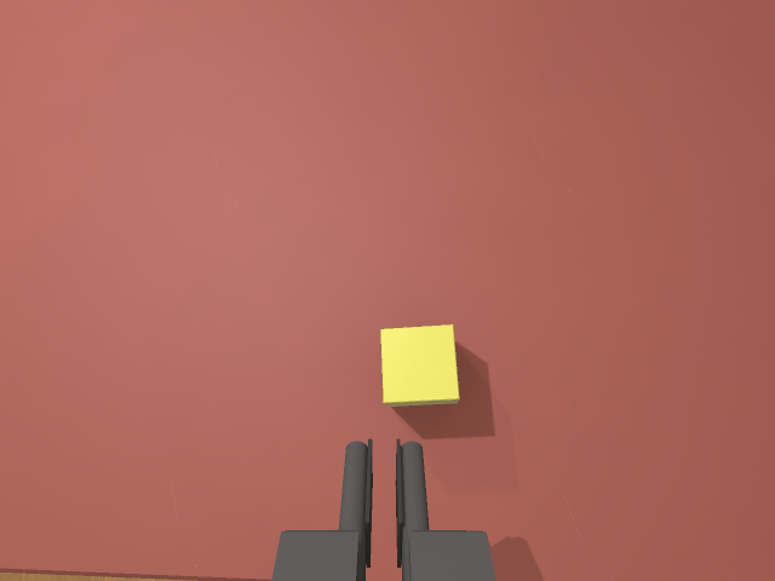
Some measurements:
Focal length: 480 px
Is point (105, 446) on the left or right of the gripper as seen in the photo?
left
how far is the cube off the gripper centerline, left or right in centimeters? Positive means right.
1.2
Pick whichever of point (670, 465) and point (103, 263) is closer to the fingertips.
point (670, 465)
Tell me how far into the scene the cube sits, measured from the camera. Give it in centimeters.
17.1
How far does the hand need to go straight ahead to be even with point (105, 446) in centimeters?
4.9
